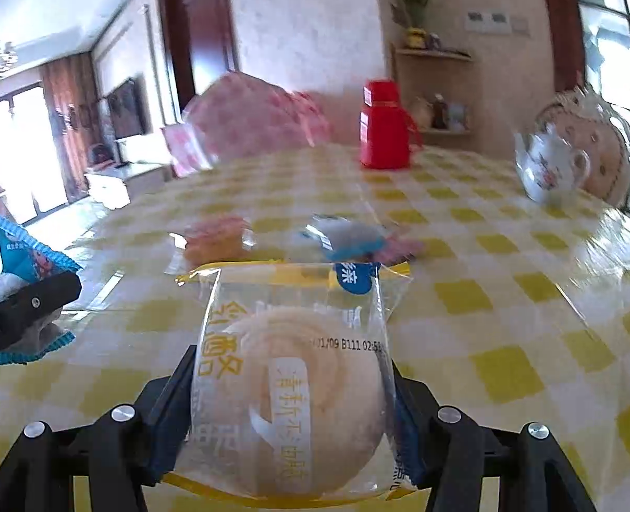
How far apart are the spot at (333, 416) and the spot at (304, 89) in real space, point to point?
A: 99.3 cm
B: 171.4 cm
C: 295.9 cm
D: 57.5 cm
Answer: B
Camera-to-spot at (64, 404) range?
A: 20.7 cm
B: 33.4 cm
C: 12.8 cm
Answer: A
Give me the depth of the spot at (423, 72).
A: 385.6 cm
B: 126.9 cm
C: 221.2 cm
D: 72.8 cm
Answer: B
